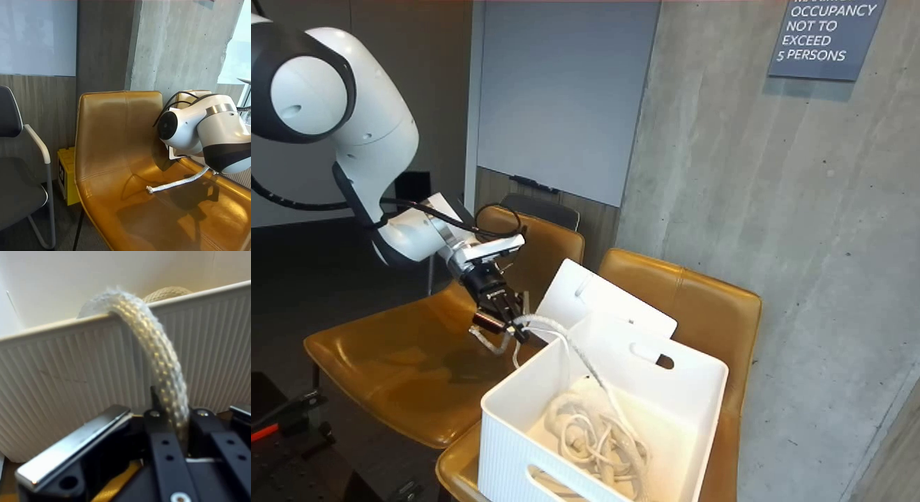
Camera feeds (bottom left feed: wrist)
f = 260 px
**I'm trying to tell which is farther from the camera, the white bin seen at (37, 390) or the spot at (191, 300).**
the white bin seen at (37, 390)

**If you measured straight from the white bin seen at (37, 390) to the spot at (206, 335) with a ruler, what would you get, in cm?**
13.7 cm

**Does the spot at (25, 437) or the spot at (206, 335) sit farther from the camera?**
the spot at (25, 437)

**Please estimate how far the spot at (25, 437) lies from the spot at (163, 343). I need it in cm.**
17.3 cm

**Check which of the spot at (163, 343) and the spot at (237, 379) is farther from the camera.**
the spot at (237, 379)

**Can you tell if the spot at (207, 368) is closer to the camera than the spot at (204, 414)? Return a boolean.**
false

